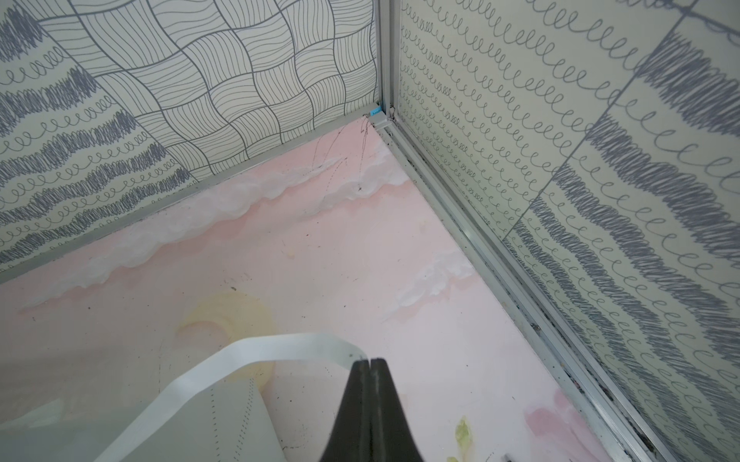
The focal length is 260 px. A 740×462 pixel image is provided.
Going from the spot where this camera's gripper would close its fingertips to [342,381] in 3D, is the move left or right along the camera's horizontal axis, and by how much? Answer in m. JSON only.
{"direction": "left", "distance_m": 0.029}

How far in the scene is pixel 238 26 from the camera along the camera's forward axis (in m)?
0.341

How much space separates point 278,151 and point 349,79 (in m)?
0.183

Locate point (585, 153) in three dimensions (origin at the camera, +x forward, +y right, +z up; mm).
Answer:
(234, 199, 61)

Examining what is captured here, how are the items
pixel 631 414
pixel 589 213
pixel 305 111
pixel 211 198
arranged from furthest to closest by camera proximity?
pixel 305 111 → pixel 211 198 → pixel 631 414 → pixel 589 213

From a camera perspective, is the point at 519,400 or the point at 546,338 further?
the point at 546,338

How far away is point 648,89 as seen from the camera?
0.178m

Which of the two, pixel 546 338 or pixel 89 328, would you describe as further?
pixel 89 328

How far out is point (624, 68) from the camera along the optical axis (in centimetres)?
18.4

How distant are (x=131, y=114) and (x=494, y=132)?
1.593 feet

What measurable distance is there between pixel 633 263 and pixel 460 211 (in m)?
0.207

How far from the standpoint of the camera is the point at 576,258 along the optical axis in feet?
0.970

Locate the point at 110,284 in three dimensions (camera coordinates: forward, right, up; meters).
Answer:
(0.388, -0.384, -0.083)

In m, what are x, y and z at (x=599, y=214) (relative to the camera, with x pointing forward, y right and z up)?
(0.247, 0.224, 0.010)

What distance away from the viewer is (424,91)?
0.434 m

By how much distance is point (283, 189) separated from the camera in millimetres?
438

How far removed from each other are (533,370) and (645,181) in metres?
0.211

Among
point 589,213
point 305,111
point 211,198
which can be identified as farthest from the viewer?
point 305,111

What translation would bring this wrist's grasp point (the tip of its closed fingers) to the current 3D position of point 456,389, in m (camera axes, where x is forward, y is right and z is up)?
(0.200, 0.102, -0.124)

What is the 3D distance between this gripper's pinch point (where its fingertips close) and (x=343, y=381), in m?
0.246

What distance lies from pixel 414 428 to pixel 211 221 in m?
0.398

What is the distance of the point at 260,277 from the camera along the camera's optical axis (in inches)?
14.70

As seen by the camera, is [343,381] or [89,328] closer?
[343,381]

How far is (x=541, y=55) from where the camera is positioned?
0.233m

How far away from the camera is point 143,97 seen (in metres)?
0.347

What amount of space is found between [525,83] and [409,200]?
0.658 ft

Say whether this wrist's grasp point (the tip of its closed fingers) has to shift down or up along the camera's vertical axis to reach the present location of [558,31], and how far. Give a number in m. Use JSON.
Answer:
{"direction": "up", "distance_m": 0.200}
